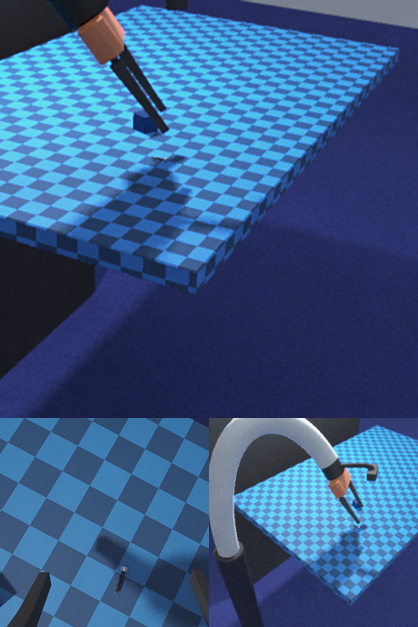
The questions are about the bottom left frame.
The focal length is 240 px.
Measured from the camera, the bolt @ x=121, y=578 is 0.196 m away.
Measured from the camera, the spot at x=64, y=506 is 0.212 m away.
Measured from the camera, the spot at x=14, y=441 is 0.222 m away.
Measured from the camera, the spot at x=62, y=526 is 0.209 m away.
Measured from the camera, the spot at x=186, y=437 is 0.221 m away.
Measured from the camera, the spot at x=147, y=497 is 0.212 m away.
